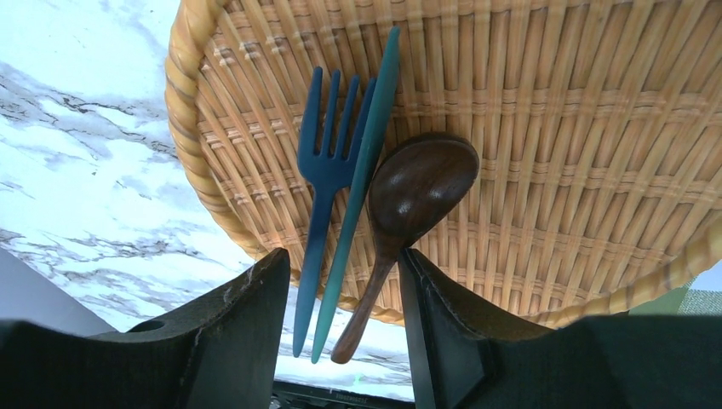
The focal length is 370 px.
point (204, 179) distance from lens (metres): 0.133
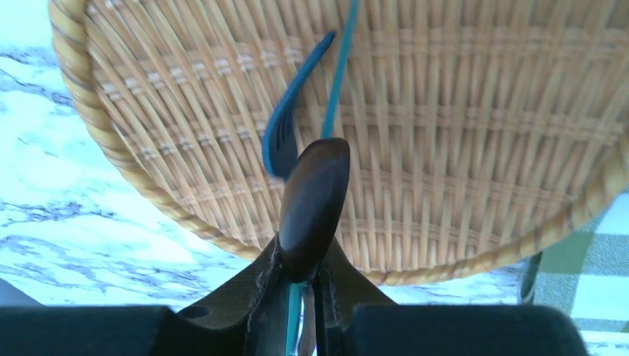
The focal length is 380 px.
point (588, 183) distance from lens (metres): 0.117
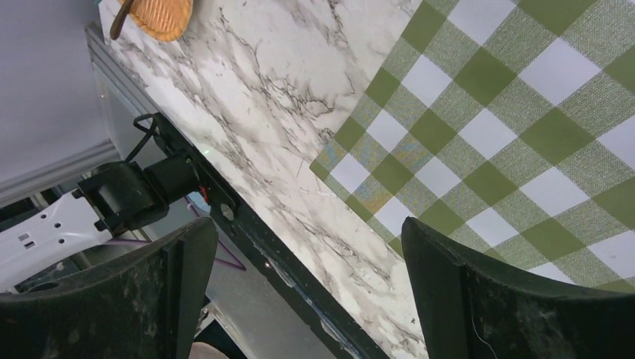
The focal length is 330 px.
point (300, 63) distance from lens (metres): 0.271
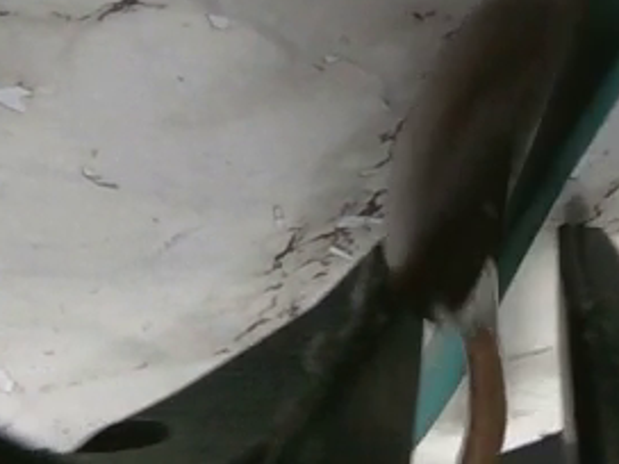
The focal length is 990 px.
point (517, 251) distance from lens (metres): 0.135
